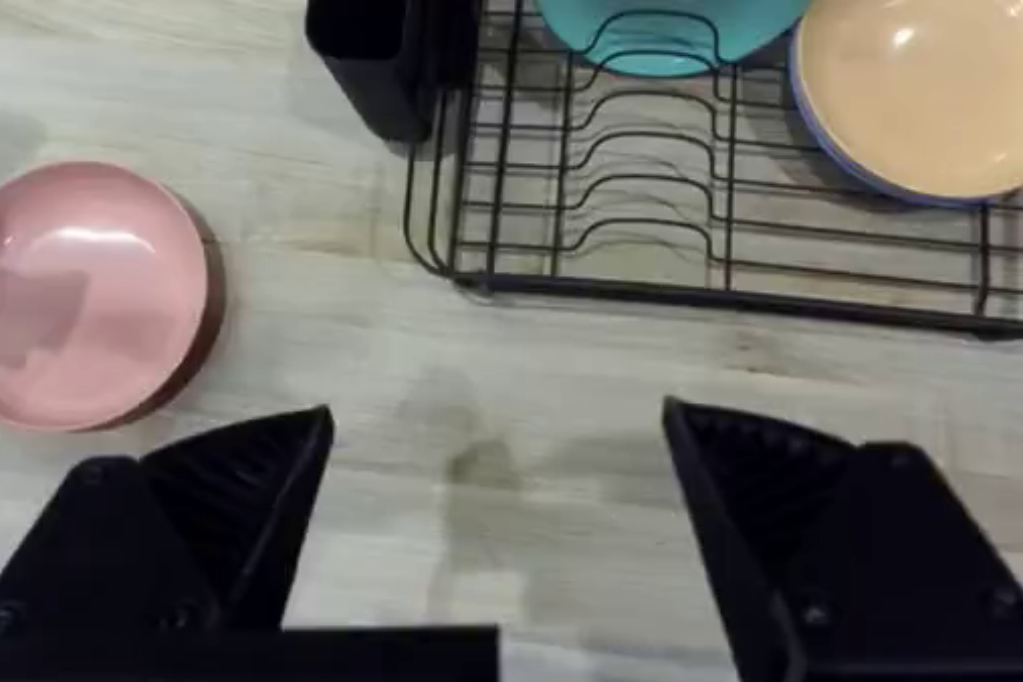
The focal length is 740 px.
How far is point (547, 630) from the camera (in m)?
0.444
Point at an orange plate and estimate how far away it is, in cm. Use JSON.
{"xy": [947, 89], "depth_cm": 46.5}
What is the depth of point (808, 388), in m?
0.465
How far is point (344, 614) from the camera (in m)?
0.450
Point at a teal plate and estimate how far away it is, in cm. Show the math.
Location: (658, 31)
Opposite edges: (557, 38), (777, 38)
Size in the image = 777 - 557 = 220 px
True size ≈ 13.8 cm
Depth = focal length × true size / size in the image = 740 × 13.8 / 220 = 46.4 cm
